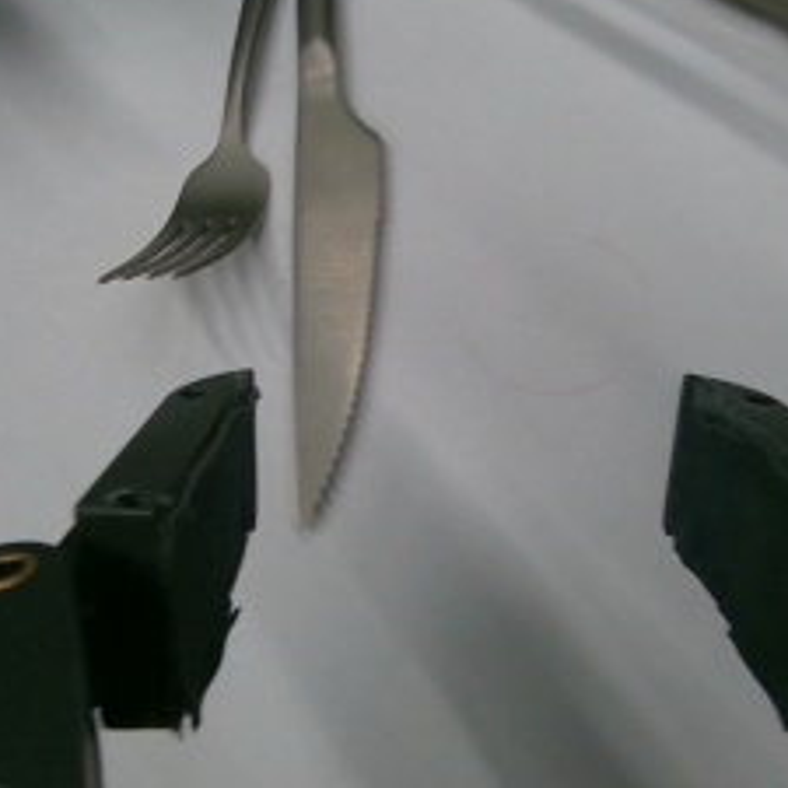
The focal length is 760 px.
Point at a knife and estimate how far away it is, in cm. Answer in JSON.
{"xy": [341, 148], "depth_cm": 18.6}
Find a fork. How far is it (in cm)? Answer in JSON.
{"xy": [222, 208], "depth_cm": 18.3}
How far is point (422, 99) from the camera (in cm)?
19.2
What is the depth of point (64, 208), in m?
0.196
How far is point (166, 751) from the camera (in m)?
0.129
